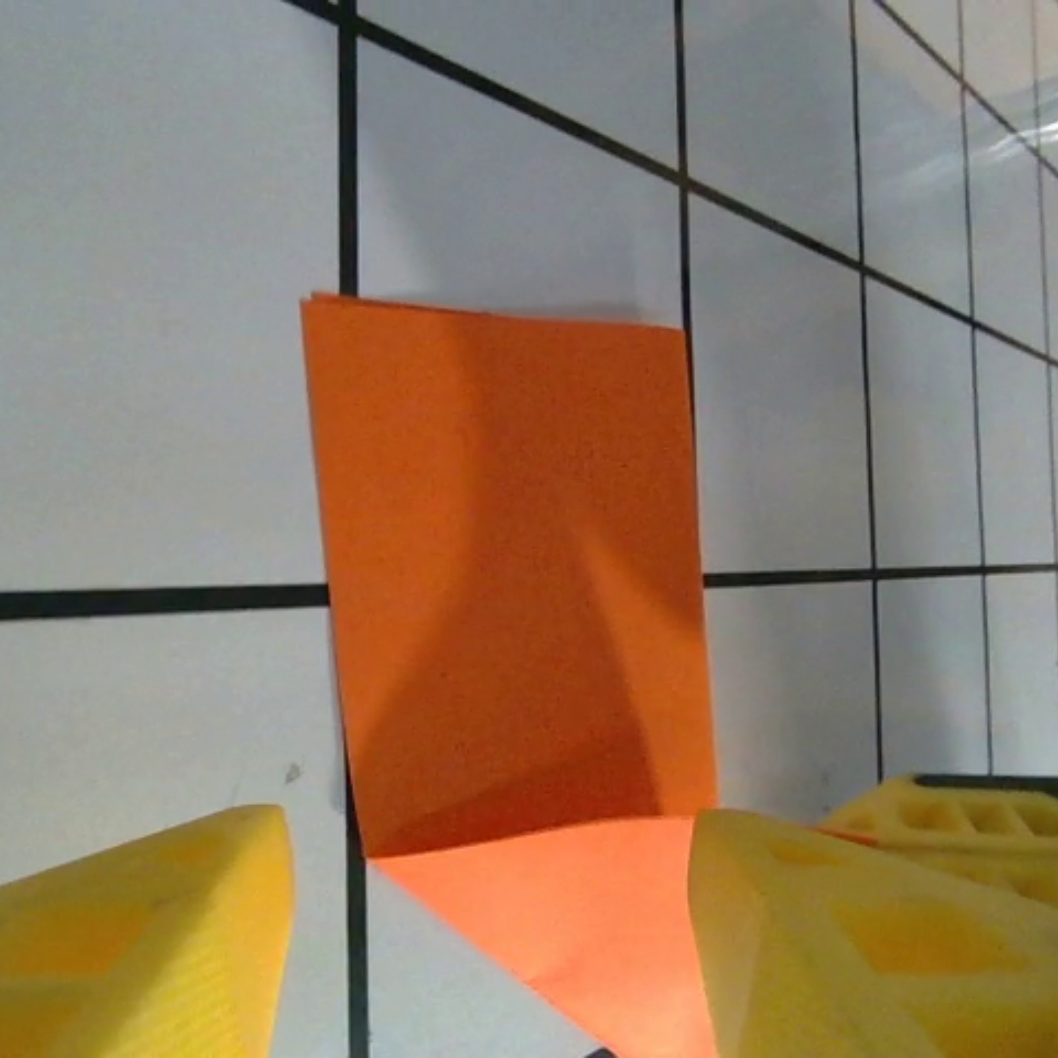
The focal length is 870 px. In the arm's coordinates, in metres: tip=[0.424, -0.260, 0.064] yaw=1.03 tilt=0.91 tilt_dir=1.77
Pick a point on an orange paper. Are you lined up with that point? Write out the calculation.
Orange paper: at (505, 461)
Going straight down, the gripper lands at: (244, 782)
Offset right in the picture ≈ 0.053 m
Offset up in the picture ≈ 0.055 m
Picture right, in the arm's axes = (cos(yaw), sin(yaw)) = (cos(1.03), sin(1.03)) = (0.515, 0.857)
Picture up, in the arm's axes = (-sin(yaw), cos(yaw)) = (-0.857, 0.515)
Move = offset right × picture right + offset up × picture up = 0.053 × (0.515, 0.857) + 0.055 × (-0.857, 0.515) = (-0.020, 0.074) m
Goal = tip + move = (0.424, -0.260) + (-0.020, 0.074) = (0.404, -0.186) m
Distance to move = √((-0.020)² + 0.074²) = 0.077 m
Lined up (within 0.02 m)? 0.077 ≥ 0.02, so no
